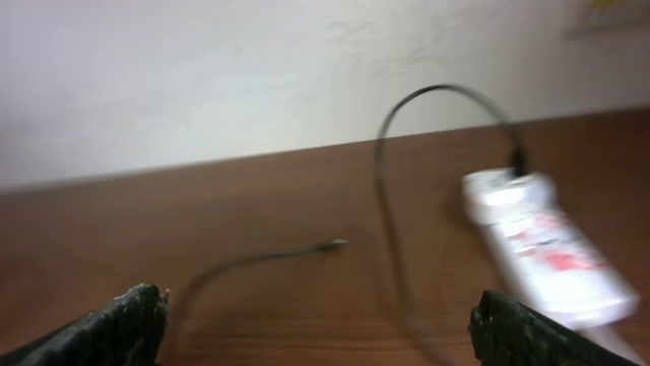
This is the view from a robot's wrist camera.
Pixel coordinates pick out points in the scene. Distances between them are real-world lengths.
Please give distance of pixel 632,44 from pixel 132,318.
29.0 inches

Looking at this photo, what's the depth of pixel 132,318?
3.1 inches

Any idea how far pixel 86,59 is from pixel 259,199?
16.1 inches

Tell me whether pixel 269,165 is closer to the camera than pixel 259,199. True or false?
false

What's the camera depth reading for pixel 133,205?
21.7 inches

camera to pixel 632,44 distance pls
20.4 inches

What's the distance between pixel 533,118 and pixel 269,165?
18.9 inches

